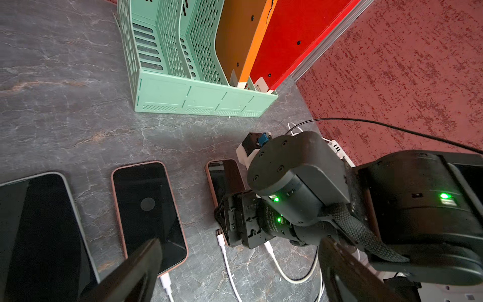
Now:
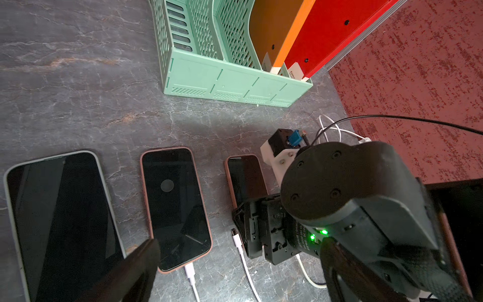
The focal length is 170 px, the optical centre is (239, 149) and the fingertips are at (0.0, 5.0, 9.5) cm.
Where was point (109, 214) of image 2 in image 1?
[79, 234]
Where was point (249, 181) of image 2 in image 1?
[230, 182]
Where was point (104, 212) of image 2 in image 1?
[74, 233]
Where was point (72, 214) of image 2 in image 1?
[37, 238]
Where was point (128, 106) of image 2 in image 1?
[97, 125]
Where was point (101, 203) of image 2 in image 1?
[70, 223]
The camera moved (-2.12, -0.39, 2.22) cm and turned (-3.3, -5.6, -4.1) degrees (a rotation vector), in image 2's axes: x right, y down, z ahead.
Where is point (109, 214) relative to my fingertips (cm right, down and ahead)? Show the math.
In image 1: (79, 234)
Lens distortion: small
With the camera's turn undone = (79, 234) rotated by (3.3, 5.6, 4.1) degrees = (106, 206)
Parallax in y = 206 − 214 = -8 px, too small to triangulate
Estimated depth ≈ 19.5 cm
Right of the camera ≈ -15.0 cm
Down from the camera ≈ 7.0 cm
From the fingertips = (right, down, depth) − fingertips = (-15.0, 7.0, 19.5) − (0.0, 5.0, 9.5) = (-15.0, 2.0, 10.0) cm
Would the fingertips close on that exact spot? no
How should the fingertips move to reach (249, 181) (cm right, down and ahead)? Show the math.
In image 1: (230, 182)
Lens distortion: small
With the camera's turn undone = (230, 182) rotated by (3.3, 5.6, 4.1) degrees = (245, 172)
Parallax in y = 172 − 181 = -9 px, too small to triangulate
Estimated depth ≈ 30.9 cm
Right of the camera ≈ 1.8 cm
Down from the camera ≈ 5.5 cm
From the fingertips = (right, down, depth) − fingertips = (1.8, 5.5, 30.9) − (0.0, 5.0, 9.5) = (1.8, 0.5, 21.4) cm
Would the fingertips close on that exact spot? no
